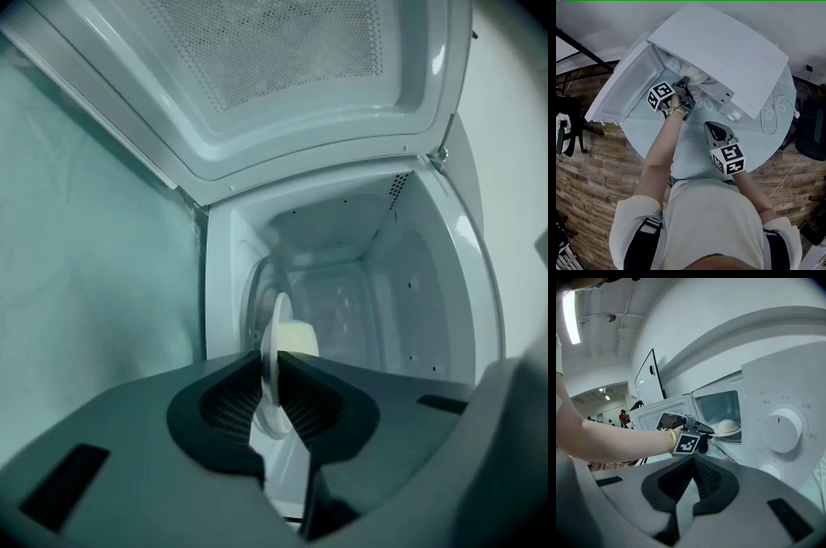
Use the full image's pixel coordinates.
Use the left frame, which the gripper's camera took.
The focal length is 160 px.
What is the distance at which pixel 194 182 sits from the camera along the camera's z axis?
12.1cm

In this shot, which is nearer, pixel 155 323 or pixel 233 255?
pixel 155 323

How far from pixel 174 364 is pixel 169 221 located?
0.124m

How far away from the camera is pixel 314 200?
0.148 meters

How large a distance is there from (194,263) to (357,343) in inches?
13.70

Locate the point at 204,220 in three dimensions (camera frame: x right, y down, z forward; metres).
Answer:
(-0.081, -0.063, 0.172)

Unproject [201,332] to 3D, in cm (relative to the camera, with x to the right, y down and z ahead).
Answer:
(-7.0, 5.7, 14.5)

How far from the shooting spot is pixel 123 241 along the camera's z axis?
8.6 cm

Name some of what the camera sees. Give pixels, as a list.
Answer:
- white plate (274, 330)

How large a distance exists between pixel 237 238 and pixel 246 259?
24 mm

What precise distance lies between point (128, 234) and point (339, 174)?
174 millimetres

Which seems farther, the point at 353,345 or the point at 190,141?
the point at 353,345

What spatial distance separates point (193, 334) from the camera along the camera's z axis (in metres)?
0.134

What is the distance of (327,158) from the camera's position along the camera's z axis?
0.360 ft

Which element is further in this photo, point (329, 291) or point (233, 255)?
point (329, 291)

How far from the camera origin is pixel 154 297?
0.105 meters

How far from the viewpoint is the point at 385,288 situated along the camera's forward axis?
0.860ft

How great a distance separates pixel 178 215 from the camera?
139 mm
